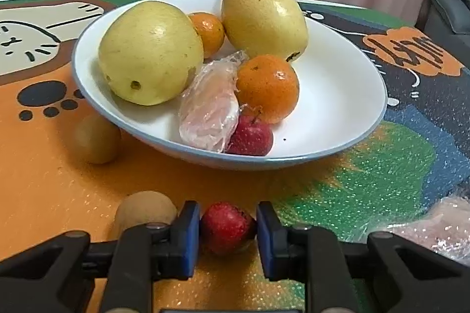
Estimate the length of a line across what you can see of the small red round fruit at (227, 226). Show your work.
Real size ≈ 2.2 cm
Edges: (227, 202), (227, 254)
Apparent size = 254 - 202 = 52 px
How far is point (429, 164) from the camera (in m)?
0.237
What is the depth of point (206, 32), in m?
0.266
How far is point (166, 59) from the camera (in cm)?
20.0
